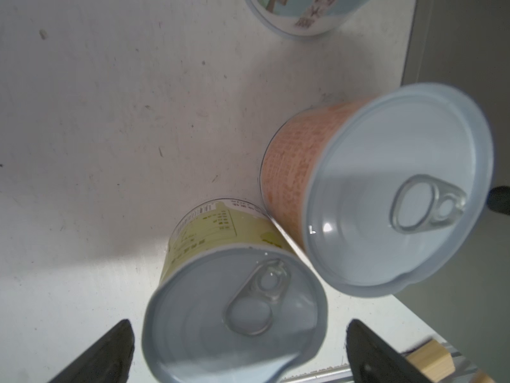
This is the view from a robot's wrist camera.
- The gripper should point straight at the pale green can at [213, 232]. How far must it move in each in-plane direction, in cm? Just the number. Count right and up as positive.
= [-0.7, 4.2]
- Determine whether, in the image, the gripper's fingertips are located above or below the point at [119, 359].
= above
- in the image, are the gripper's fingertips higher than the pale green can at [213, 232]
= no
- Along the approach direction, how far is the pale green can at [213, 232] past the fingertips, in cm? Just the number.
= 1.0
